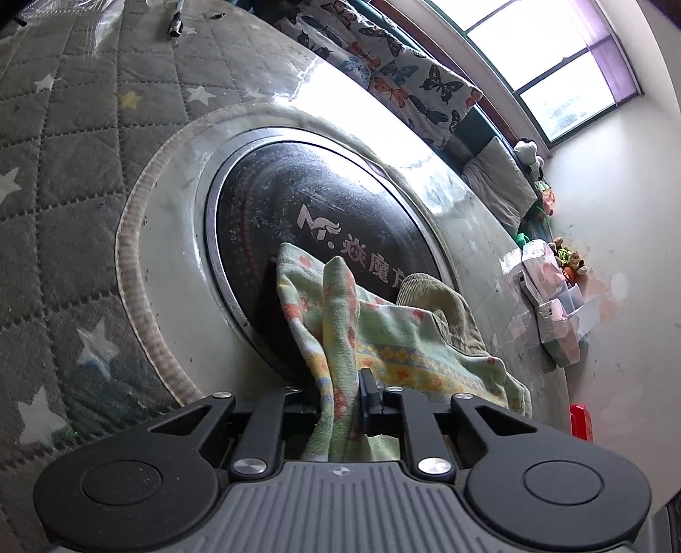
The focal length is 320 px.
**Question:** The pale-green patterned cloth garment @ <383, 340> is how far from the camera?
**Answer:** 18cm

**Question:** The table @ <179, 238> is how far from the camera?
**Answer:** 15cm

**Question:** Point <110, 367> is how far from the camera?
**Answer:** 10cm

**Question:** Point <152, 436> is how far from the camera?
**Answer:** 6cm

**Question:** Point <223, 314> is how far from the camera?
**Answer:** 15cm

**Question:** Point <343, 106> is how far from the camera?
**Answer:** 34cm

